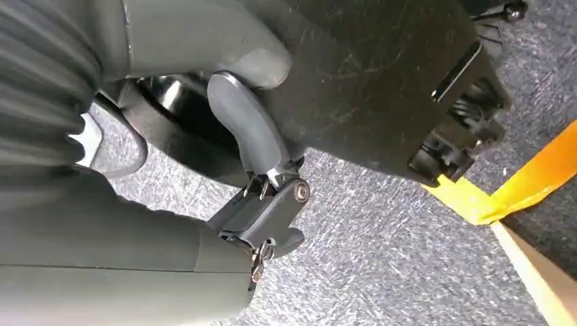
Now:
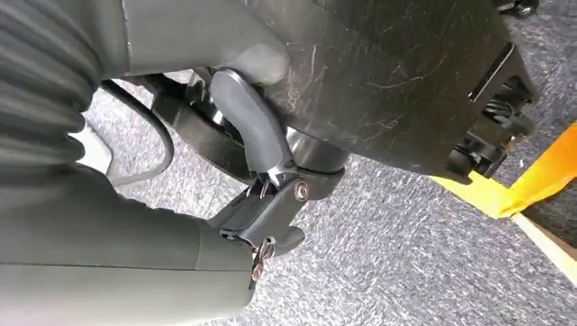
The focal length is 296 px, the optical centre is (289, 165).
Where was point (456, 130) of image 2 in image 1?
[419, 129]
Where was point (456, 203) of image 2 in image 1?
[438, 207]
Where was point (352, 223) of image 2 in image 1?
[334, 220]
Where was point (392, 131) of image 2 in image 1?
[345, 125]
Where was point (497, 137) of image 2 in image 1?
[462, 140]
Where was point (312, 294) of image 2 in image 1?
[290, 287]
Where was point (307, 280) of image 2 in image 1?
[287, 273]
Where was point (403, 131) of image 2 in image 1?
[358, 126]
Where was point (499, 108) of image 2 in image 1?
[469, 111]
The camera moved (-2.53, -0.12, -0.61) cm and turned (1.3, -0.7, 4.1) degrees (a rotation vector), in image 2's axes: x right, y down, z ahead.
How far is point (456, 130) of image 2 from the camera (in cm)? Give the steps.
In image 1: (419, 129)
Lens distortion: small
Without the rotation = (419, 129) rotated by (-1.3, 0.7, -4.1) degrees = (420, 126)
Disparity in x = 420 - 456 = -36 px
Pixels from centre = 420 - 289 = 131 px
Depth = (focal length * move right - pixels from centre * move ahead) / disparity = (296 * (-2.53) - 131 * (-0.61)) / (-36) = (-748.88 - (-79.91)) / (-36) = -668.97 / (-36) = 18.6 cm
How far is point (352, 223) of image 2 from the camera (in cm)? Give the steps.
In image 1: (334, 220)
Lens distortion: small
Without the rotation = (334, 220) rotated by (-1.3, 0.7, -4.1) degrees = (342, 224)
Disparity in x = 342 - 352 = -10 px
Pixels from centre = 342 - 289 = 53 px
Depth = (focal length * move right - pixels from centre * move ahead) / disparity = (296 * (-2.53) - 53 * (-0.61)) / (-10) = (-748.88 - (-32.33)) / (-10) = -716.55 / (-10) = 71.7 cm
